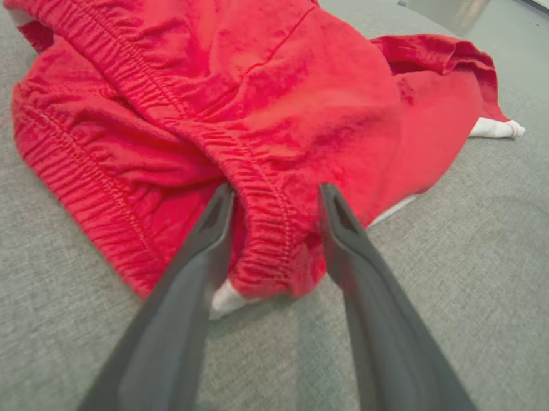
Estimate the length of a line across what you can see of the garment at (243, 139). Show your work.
Real size ~ 21.9 cm
Edges: (13, 119), (452, 159)
Size in pixels = sqrt((452 - 13)**2 + (159 - 119)**2) = 441 px
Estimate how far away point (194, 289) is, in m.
0.070
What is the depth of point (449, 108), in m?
0.208
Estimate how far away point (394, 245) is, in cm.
14.2
